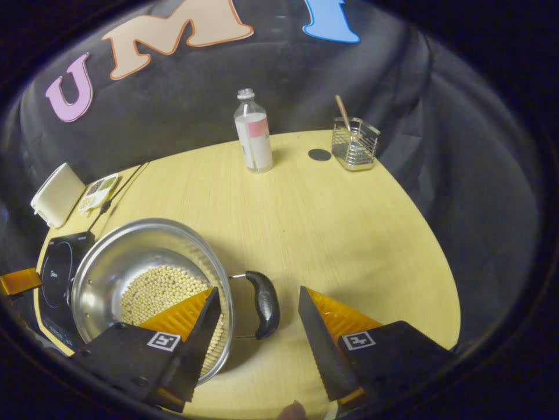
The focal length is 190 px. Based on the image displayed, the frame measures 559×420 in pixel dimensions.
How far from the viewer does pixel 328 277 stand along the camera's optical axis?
0.764 feet

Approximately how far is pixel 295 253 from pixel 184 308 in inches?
7.30

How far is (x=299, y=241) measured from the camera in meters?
0.275

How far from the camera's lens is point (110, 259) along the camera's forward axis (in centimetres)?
19.4

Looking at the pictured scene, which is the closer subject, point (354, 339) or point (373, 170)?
point (354, 339)

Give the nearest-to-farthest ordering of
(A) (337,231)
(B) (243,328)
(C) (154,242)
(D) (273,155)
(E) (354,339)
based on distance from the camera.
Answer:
(E) (354,339), (B) (243,328), (C) (154,242), (A) (337,231), (D) (273,155)

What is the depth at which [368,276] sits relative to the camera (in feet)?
0.747

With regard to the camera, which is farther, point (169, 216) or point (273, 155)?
point (273, 155)

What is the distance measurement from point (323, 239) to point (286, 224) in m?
0.065

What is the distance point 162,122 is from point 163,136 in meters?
0.050

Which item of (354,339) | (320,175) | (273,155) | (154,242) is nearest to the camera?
(354,339)

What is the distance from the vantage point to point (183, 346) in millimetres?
56

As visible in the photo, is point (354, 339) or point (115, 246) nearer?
point (354, 339)

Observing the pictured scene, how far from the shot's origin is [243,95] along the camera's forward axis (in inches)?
10.70

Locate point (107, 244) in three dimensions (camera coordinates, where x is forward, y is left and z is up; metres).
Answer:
(0.187, 0.255, -0.057)

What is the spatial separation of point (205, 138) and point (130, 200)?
11.56 inches

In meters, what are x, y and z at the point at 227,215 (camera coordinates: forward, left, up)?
(0.318, 0.090, -0.011)

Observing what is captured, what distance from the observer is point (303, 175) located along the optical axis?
1.243ft

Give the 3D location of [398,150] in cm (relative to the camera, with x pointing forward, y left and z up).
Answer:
(56.6, -45.1, 24.9)

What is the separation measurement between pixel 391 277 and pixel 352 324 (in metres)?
0.186

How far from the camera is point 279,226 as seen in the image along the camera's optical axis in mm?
296

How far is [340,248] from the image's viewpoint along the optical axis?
0.859 ft

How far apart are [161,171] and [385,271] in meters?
0.574
